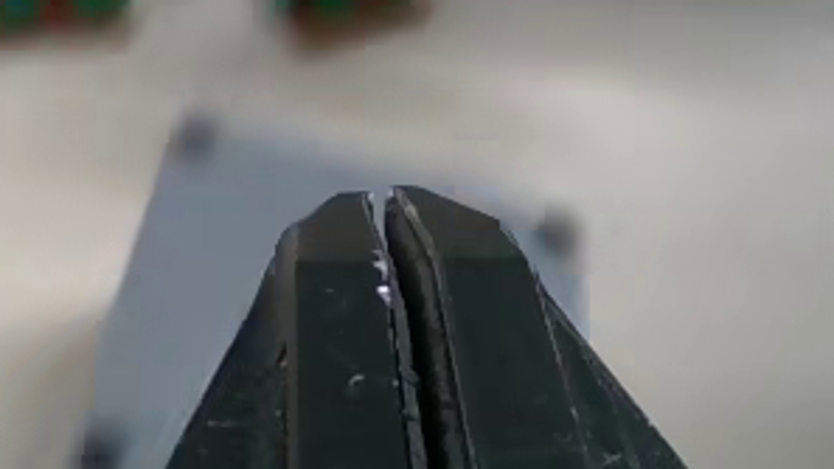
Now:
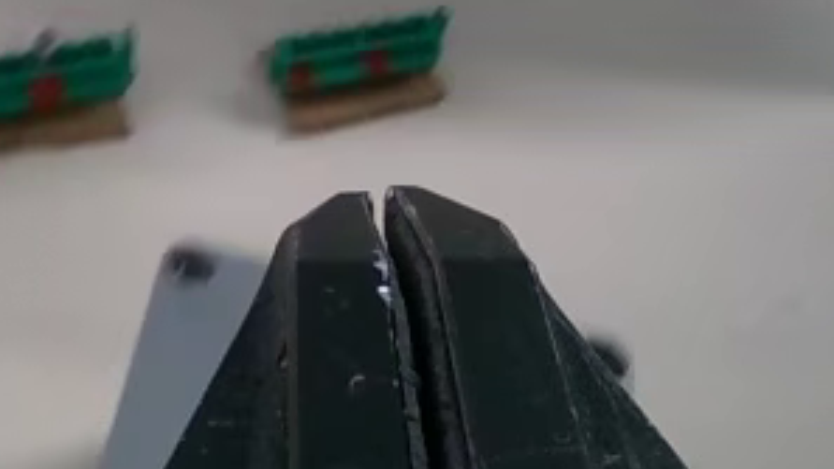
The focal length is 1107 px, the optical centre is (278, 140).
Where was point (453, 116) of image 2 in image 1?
[441, 37]
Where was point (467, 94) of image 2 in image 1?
[454, 16]
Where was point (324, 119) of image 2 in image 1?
[320, 34]
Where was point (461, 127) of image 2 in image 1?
[448, 48]
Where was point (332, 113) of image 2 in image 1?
[328, 29]
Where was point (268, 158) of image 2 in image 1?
[268, 67]
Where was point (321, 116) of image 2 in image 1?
[317, 32]
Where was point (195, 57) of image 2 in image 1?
out of view
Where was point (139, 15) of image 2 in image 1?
out of view
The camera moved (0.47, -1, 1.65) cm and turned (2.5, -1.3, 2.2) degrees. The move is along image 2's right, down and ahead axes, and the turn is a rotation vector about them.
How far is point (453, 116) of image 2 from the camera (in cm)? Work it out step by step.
Same point in image 1: (441, 37)
Lens distortion: small
Corrected for the turn = (441, 37) rotated by (-2.5, 1.3, -2.2) degrees = (463, 79)
Disparity in y = 79 - 116 = -37 px
Pixels from centre = 79 - 140 = -61 px
Depth = (focal length * move down - pixels from centre * move ahead) / disparity = (1107 * (-1) - (-61) * 1.65) / (-37) = (-1107 - (-100.65)) / (-37) = -1006.35 / (-37) = 27.2 cm
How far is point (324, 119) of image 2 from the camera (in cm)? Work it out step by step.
Same point in image 1: (320, 34)
Lens distortion: small
Corrected for the turn = (320, 34) rotated by (-2.5, 1.3, -2.2) degrees = (342, 80)
Disparity in y = 80 - 119 = -39 px
Pixels from centre = 80 - 140 = -60 px
Depth = (focal length * move down - pixels from centre * move ahead) / disparity = (1107 * (-1) - (-60) * 1.65) / (-39) = (-1107 - (-99)) / (-39) = -1008 / (-39) = 25.8 cm
